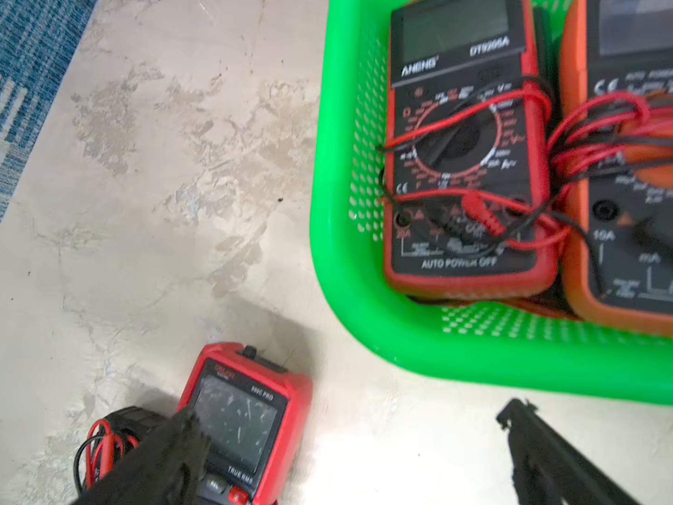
Query: Which half of the photo would you search to find the part of the basket at (485, 342), left or right? Format: JSON
Result: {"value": "right"}
Query: Someone facing the camera is told to glance toward the basket at (485, 342). With 12 o'clock straight ahead, should they glance nearer 3 o'clock or 9 o'clock? Format: JSON
Result: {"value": "9 o'clock"}
Query: Would a person facing the camera need to reach to their left to get the red-and-black multimeter at (466, 90)? Format: JSON
Result: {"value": "yes"}
Query: Suppose someone pokes the red-and-black multimeter at (466, 90) so it slides left in the picture; does it go away from the centre or toward the centre of the frame? Format: JSON
Result: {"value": "toward the centre"}
